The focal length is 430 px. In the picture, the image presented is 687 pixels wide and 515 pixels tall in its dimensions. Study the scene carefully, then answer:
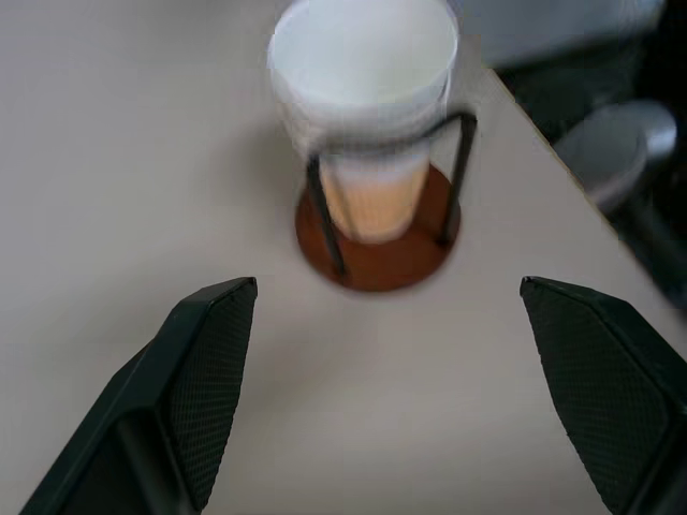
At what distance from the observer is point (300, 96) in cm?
16.3

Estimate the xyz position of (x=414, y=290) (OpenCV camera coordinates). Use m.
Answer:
(0.042, 0.019, 0.249)

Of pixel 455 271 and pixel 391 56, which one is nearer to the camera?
pixel 391 56

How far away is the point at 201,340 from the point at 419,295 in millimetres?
190

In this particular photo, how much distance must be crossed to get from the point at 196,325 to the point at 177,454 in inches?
0.78

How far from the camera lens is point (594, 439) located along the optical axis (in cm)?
7.4

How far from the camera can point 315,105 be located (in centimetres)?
16.1

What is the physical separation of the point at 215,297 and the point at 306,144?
11.4 cm

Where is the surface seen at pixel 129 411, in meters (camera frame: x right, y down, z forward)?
(-0.029, 0.021, 0.057)

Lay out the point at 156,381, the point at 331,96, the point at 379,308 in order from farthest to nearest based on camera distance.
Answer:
1. the point at 379,308
2. the point at 331,96
3. the point at 156,381

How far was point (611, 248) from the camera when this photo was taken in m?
0.249

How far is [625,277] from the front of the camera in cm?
24.1

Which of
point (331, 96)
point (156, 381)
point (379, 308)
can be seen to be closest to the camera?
point (156, 381)

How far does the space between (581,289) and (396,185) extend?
0.402 ft

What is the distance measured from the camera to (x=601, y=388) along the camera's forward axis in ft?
0.237

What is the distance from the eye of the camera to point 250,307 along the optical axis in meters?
0.101

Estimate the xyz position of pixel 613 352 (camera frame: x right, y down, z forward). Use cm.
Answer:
(4.5, 1.6, 6.9)

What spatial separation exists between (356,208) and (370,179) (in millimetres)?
28

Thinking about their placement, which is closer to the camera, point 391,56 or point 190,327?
point 190,327

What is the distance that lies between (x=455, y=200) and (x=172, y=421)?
214 mm

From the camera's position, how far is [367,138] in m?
0.165

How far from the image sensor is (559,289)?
8.8cm

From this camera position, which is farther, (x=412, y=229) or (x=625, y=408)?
(x=412, y=229)
